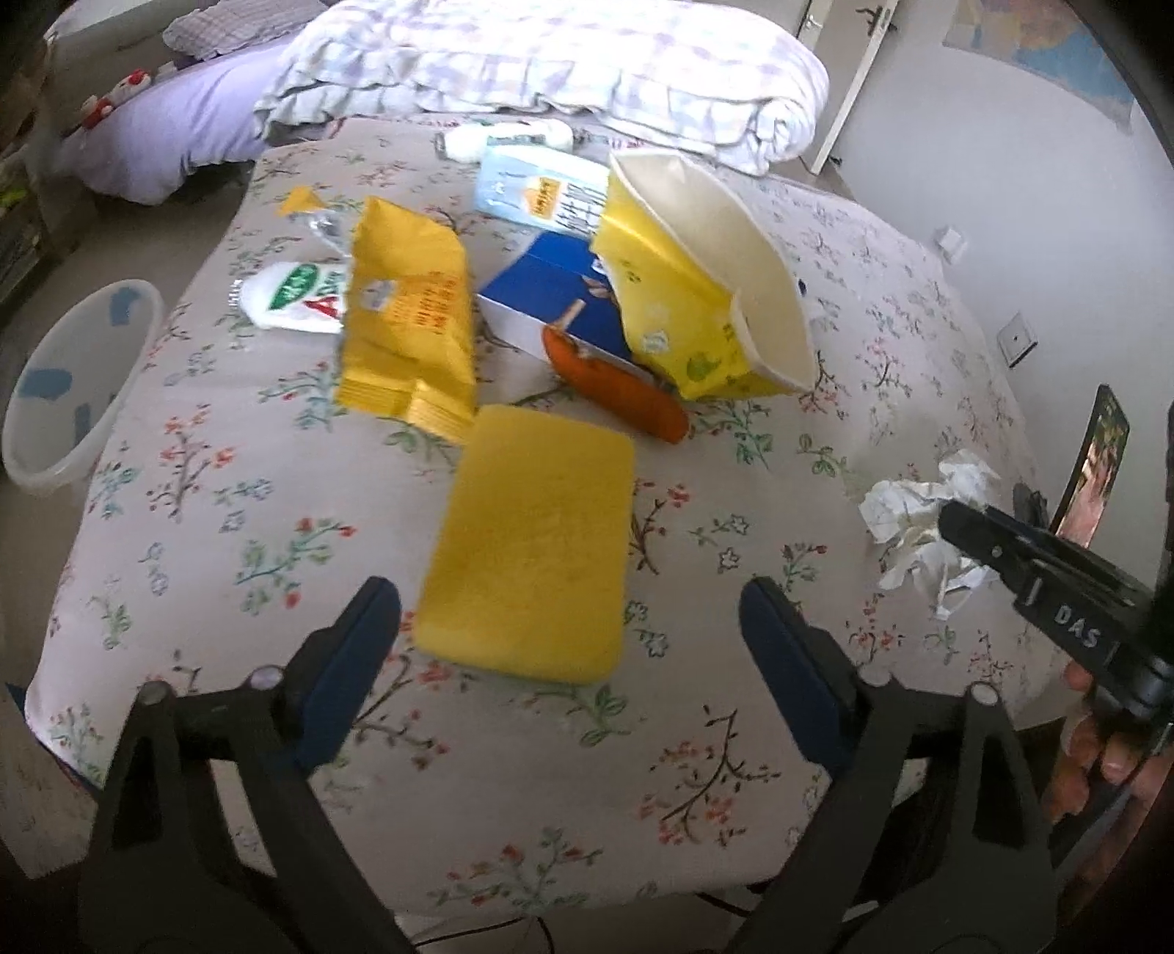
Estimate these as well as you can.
What's the depth of the blue box in this frame? Answer in centimetres.
21.5 cm
Estimate how far the blue box near (556, 273) lies from the yellow bag near (711, 312) in the physical scene. Answer in centimetres.
8.1 cm
How wide should I open the fingers to get around the yellow sponge? Answer in centimetres.
5.6 cm
